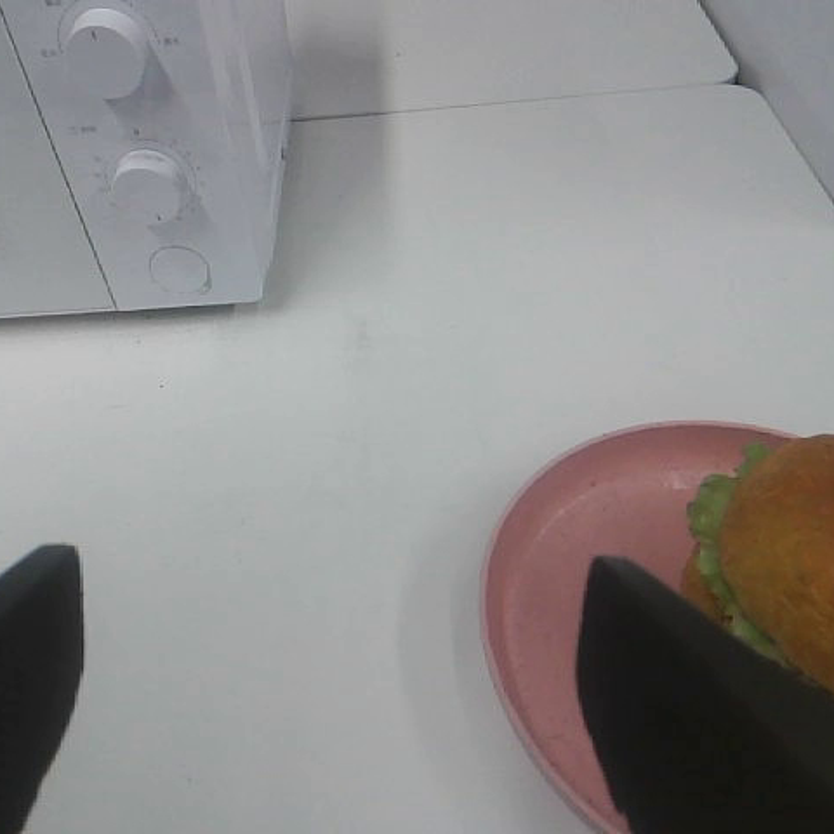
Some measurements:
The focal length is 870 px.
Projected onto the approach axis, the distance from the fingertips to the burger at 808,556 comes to 14 cm.
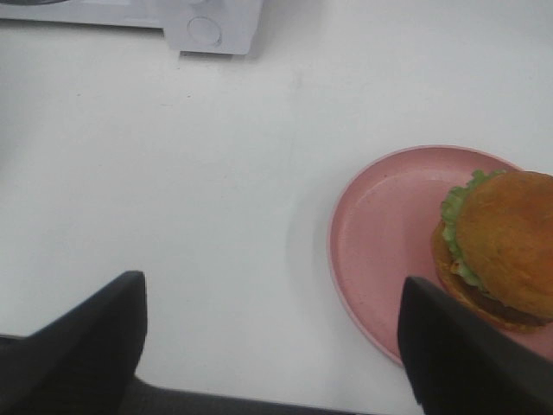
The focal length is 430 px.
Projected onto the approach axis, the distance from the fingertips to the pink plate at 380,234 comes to 24 cm.
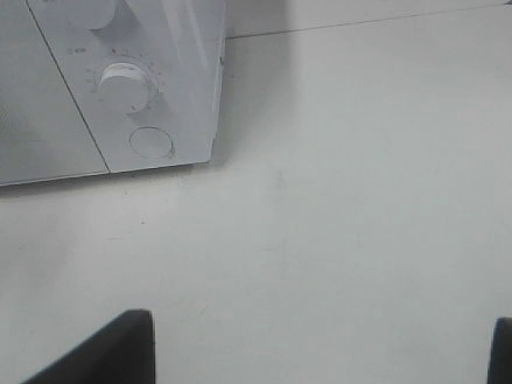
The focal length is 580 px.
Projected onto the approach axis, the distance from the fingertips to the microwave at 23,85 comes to 36 cm.
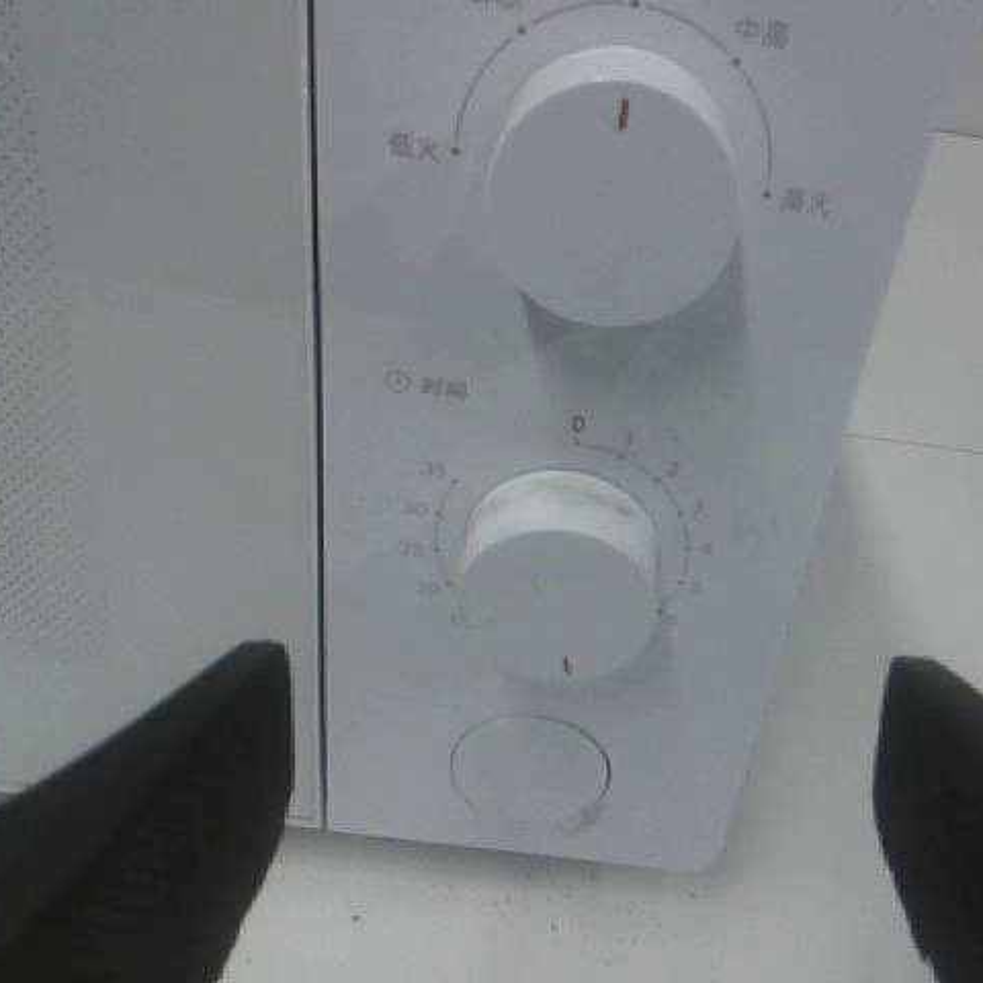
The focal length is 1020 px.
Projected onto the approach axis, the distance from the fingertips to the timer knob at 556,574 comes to 6 cm.
